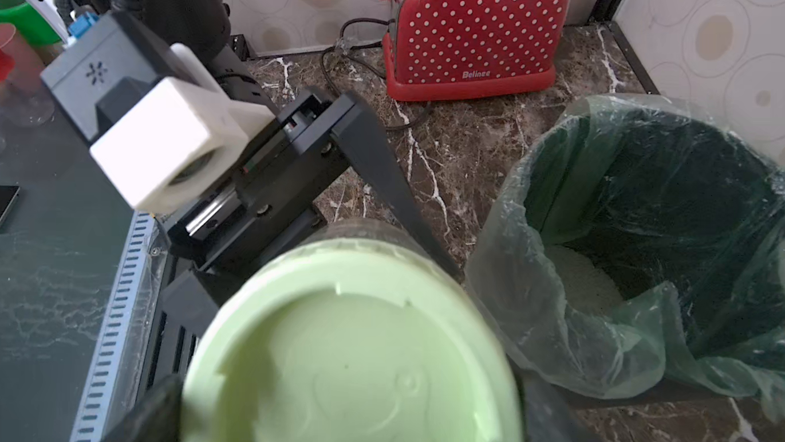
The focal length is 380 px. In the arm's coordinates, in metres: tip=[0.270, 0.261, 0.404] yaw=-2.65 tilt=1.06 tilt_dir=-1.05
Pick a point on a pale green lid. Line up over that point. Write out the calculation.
Pale green lid: pixel (351, 414)
Where the gripper would land: (349, 393)
Offset right in the image ≈ 0.001 m
Offset up in the image ≈ -0.004 m
Image right, in the arm's axes = (cos(yaw), sin(yaw)) = (cos(-2.65), sin(-2.65)) = (-0.882, -0.472)
Image up, in the arm's axes = (-sin(yaw), cos(yaw)) = (0.472, -0.882)
Move = offset right × image right + offset up × image up = 0.001 × (-0.882, -0.472) + (-0.004) × (0.472, -0.882) = (-0.003, 0.003) m
Target = tip + move = (0.270, 0.261) + (-0.003, 0.003) = (0.267, 0.264) m
Distance to move = √((-0.003)² + 0.003²) = 0.004 m
Already lined up (within 0.02 m)? 0.004 < 0.02, so yes
